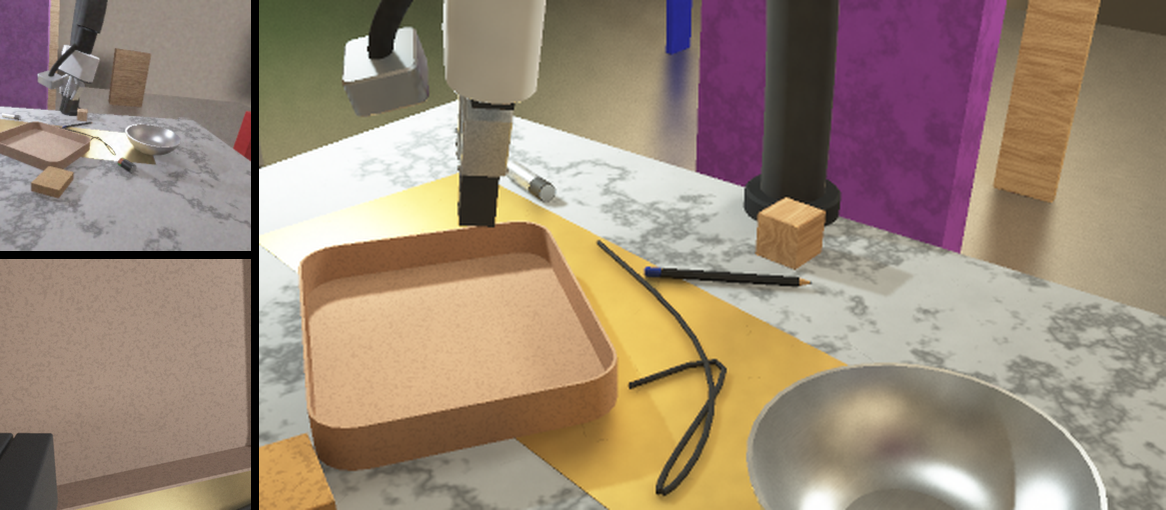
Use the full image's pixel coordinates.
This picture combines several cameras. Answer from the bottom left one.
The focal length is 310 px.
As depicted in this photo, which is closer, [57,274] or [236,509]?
[57,274]

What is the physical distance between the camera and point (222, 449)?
23.1 cm

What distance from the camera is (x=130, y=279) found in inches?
7.55

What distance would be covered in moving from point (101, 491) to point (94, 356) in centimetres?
8.8

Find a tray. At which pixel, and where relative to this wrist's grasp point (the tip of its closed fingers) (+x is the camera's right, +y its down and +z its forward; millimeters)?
[128,367], offset (30, -34, 124)

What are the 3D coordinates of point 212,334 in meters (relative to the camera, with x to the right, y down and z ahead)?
(0.059, -0.034, 0.209)

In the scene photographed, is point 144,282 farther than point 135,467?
No

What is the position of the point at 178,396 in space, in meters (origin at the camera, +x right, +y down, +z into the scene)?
(0.037, 0.009, 0.215)

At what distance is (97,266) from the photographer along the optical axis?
0.186 metres

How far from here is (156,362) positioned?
20.7cm

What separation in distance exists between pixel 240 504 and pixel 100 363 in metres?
0.163

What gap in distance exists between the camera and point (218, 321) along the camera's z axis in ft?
0.683

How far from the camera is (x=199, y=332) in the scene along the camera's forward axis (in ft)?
0.680

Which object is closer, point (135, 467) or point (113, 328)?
point (113, 328)

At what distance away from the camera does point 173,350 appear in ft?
0.678

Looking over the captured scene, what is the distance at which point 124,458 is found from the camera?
0.714 ft

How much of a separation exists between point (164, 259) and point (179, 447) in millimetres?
128

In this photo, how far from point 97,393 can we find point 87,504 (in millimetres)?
70
